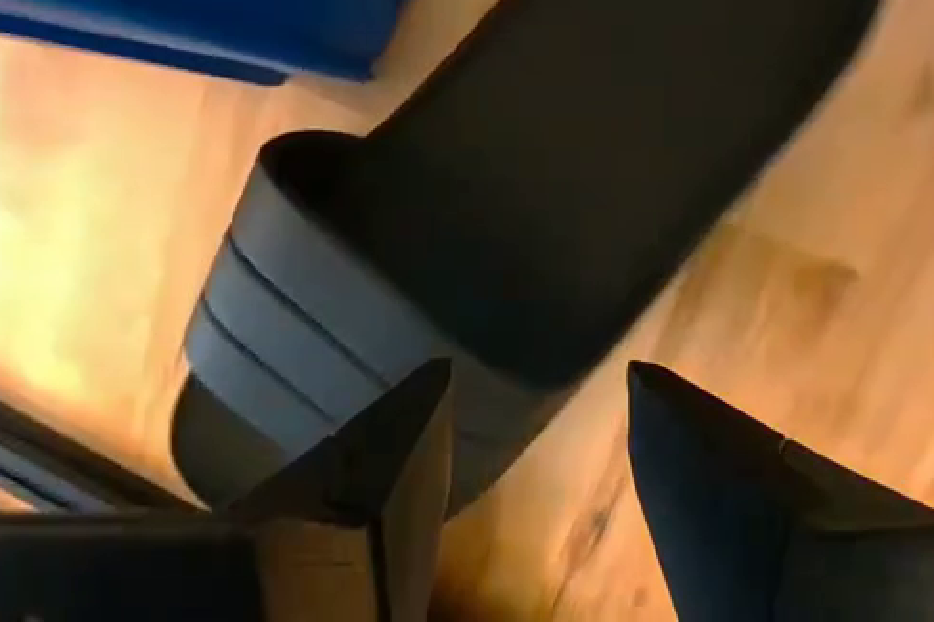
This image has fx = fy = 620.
Q1. Estimate the sideways and vertical offset of the black wide-strap slide located at <477, 236> from the gripper's line of sight. In cm, please.
A1. left 1.5, up 0.6

Q2. Distance from the jaw tips to the black wide-strap slide located at <477, 236> along the approach axis, in cm?
A2. 8.0

